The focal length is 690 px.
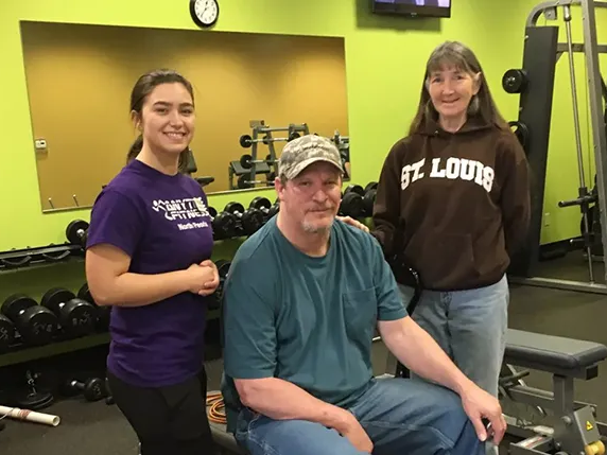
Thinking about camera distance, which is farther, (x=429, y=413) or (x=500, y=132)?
(x=500, y=132)

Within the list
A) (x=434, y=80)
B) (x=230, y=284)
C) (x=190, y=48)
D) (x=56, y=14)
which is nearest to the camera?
(x=230, y=284)

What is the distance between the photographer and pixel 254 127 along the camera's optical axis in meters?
4.46

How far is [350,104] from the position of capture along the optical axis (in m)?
4.71

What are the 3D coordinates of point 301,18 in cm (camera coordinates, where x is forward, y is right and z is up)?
(438, -1, 133)

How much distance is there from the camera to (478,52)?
5.58m

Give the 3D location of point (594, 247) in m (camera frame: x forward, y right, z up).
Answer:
(5.75, 2.43, -0.17)

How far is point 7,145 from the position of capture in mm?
3297

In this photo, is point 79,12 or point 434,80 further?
point 79,12

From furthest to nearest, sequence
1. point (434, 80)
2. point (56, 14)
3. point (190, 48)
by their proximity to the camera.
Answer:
1. point (190, 48)
2. point (56, 14)
3. point (434, 80)

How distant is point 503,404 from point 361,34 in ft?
9.49

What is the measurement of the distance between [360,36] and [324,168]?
344 cm

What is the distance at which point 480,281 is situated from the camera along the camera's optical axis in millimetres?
1841

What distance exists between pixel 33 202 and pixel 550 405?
2.53 metres

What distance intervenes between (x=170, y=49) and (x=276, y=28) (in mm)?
694

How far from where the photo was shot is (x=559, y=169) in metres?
6.17

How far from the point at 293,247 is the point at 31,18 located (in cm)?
245

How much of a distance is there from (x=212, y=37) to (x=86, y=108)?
2.91 ft

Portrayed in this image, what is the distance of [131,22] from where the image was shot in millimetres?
3675

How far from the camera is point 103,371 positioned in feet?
11.6

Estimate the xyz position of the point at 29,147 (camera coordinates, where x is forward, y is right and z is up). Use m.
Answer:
(3.38, -1.35, 0.39)

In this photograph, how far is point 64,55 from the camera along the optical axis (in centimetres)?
370
